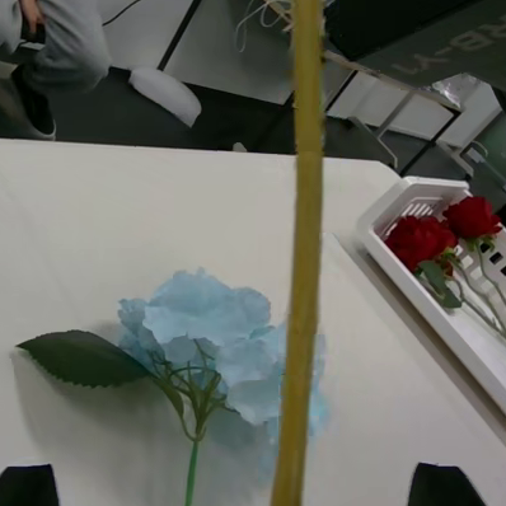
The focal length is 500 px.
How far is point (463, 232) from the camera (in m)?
0.838
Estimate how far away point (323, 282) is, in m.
0.603
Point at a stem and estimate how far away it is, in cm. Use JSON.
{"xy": [196, 445], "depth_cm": 33.8}
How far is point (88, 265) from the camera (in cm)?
41.4
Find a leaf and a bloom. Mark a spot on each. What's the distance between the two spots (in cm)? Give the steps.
Leaf: at (75, 357), depth: about 31.0 cm
Bloom: at (472, 216), depth: about 82.3 cm
Offset in the image plane: about 50.3 cm
Depth offset = 82.3 - 31.0 = 51.3 cm
Total distance = sqrt(offset in the image plane^2 + depth offset^2) = sqrt(50.3^2 + 51.3^2) = 71.8 cm
